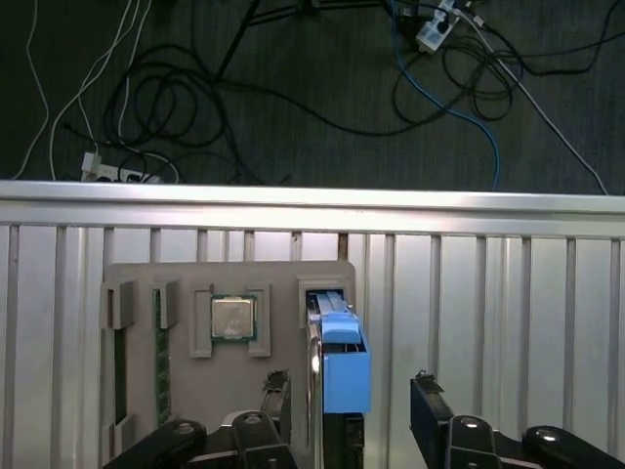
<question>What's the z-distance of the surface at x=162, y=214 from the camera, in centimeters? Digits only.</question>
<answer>32.6</answer>
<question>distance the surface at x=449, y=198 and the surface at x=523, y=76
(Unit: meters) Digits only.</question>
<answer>1.093</answer>
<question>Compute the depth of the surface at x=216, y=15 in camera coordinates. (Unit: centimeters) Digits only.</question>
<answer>115.6</answer>
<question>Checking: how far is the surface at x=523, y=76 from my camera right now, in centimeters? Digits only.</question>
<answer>116.8</answer>
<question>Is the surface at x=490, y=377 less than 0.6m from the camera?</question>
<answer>Yep</answer>
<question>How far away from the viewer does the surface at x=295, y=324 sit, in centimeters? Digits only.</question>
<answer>31.8</answer>
